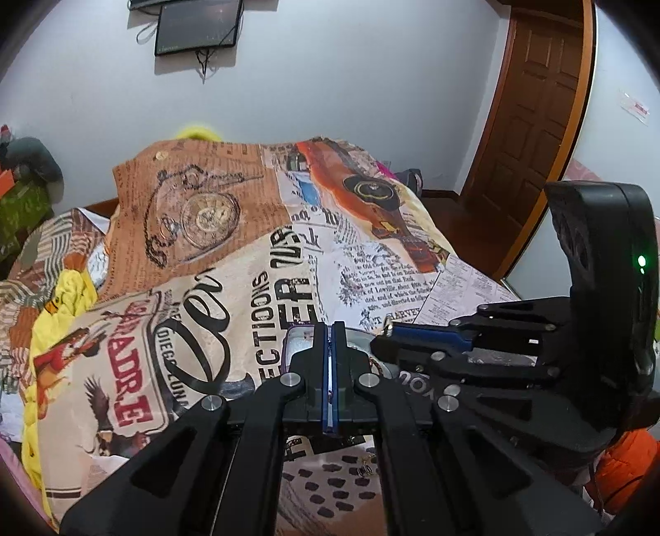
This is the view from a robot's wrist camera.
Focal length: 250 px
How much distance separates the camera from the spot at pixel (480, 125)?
159.9 cm

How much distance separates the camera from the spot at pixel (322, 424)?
6.6 cm

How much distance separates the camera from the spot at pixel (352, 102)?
125.2 cm

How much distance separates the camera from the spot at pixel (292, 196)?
49.7 cm

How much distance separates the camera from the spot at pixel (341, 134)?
138.1 cm

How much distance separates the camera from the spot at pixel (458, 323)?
13.8 cm

